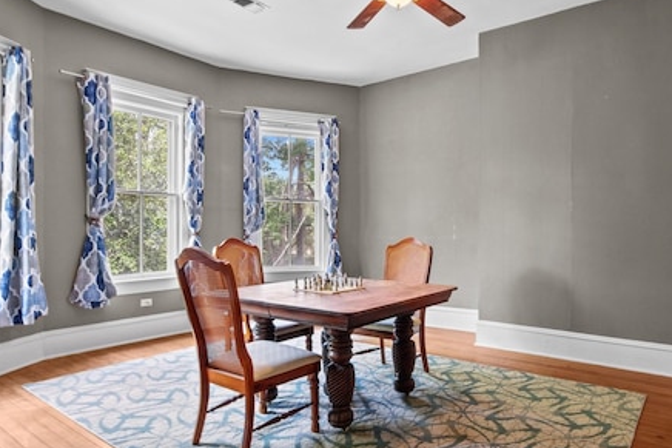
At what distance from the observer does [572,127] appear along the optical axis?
13.1ft

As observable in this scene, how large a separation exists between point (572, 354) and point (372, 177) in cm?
327

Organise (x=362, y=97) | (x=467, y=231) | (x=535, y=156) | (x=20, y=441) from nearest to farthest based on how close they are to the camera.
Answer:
(x=20, y=441) → (x=535, y=156) → (x=467, y=231) → (x=362, y=97)

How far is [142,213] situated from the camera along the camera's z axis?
510 centimetres

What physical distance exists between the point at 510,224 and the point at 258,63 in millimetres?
3352

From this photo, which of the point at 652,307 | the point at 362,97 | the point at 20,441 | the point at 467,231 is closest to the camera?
the point at 20,441

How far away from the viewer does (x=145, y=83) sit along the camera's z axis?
5.00m

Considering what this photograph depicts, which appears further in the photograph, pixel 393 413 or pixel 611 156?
pixel 611 156

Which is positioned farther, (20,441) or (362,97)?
(362,97)

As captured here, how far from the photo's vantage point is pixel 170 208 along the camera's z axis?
5300mm

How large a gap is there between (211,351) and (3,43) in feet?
10.4

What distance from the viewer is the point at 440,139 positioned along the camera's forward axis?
5.52 metres

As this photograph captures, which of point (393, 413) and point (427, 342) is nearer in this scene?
point (393, 413)

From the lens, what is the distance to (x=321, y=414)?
2865 mm

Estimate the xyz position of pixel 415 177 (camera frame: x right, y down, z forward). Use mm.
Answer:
(988, -560, 5726)

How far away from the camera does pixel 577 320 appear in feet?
12.8

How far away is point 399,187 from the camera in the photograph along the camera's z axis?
5.88 meters

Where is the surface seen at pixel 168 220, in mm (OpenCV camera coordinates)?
(-1819, -23, 5283)

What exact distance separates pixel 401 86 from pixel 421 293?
3.62 m

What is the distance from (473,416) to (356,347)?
1.88 m

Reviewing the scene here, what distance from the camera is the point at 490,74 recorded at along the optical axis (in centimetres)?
452

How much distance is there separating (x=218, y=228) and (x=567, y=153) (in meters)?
3.77

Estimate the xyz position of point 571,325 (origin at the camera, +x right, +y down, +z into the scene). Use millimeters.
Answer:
(2057, 891, 3923)
